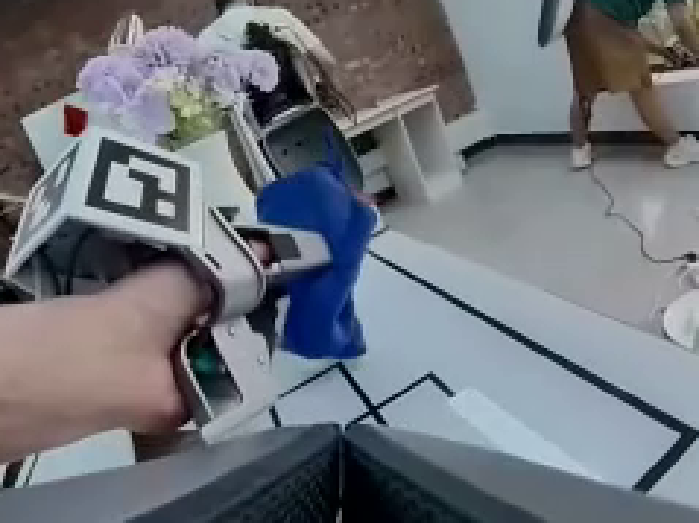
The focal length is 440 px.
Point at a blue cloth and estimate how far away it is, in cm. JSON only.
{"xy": [308, 203], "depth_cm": 34.5}
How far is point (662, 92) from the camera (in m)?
2.177
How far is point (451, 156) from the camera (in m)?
3.079
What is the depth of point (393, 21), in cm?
333.1
